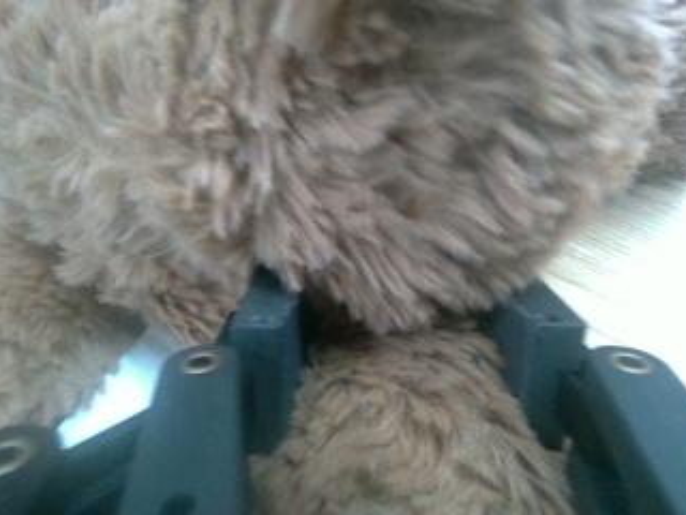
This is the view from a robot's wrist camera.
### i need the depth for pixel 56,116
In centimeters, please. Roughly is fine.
9 centimeters

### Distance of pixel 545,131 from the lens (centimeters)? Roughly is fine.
7 centimeters

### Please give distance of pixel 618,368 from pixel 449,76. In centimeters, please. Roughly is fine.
5 centimeters

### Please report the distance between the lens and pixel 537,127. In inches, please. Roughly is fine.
3 inches

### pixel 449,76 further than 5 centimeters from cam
yes

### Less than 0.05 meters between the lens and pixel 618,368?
no

